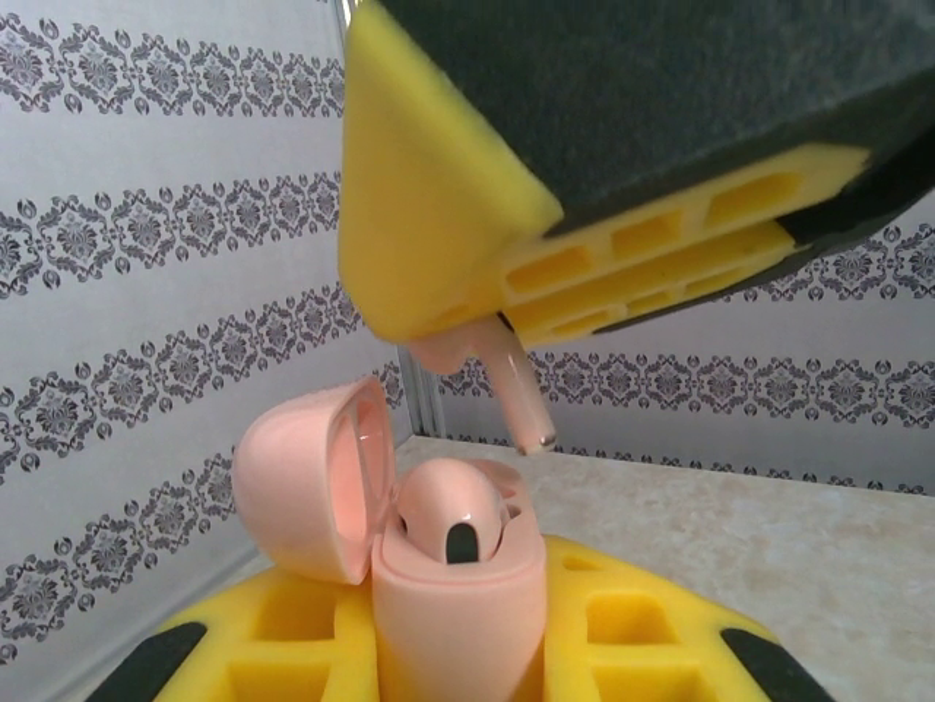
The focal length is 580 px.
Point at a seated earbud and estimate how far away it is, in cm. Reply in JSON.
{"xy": [453, 512], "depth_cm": 6.4}
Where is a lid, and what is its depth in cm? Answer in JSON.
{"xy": [313, 474], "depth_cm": 6.2}
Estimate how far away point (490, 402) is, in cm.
82.8
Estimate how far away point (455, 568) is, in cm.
6.0
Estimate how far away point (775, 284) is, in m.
0.59
